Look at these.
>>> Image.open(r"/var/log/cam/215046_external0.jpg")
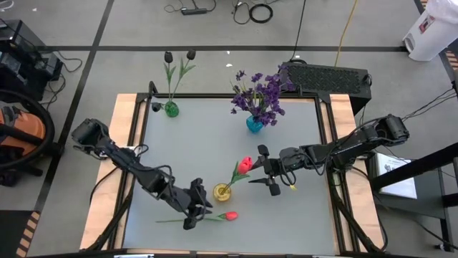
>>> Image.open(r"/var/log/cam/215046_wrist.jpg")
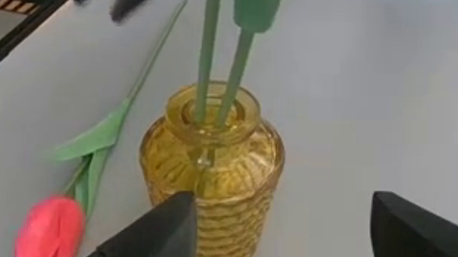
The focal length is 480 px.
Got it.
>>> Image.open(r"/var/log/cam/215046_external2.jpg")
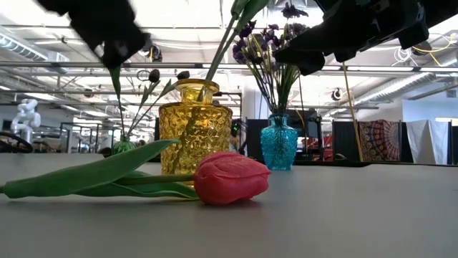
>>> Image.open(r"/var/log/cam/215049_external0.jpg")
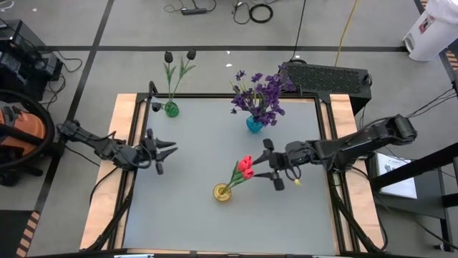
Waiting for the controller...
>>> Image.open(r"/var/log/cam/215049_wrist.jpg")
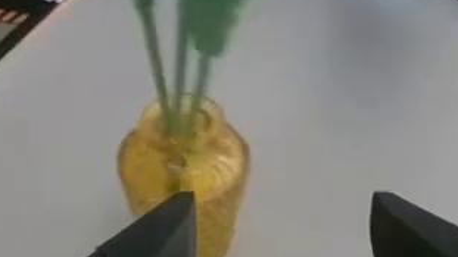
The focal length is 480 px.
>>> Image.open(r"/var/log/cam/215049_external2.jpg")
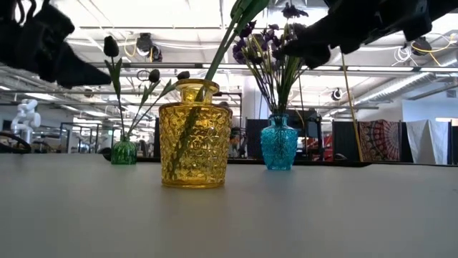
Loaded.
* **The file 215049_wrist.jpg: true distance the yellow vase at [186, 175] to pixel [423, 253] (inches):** 6.7
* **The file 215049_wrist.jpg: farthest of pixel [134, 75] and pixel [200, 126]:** pixel [134, 75]
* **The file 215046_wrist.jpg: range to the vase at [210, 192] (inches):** 8.6
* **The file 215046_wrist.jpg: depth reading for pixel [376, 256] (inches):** 3.9
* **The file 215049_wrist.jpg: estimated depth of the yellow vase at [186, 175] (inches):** 9.5
